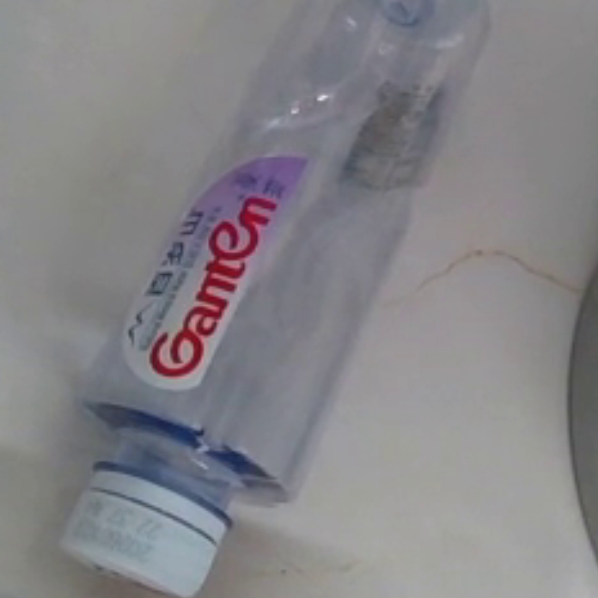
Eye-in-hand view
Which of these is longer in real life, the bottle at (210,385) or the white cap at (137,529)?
The bottle

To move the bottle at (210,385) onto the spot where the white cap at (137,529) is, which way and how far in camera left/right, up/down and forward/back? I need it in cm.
Left by 1.4 cm, down by 2.9 cm, back by 0.5 cm

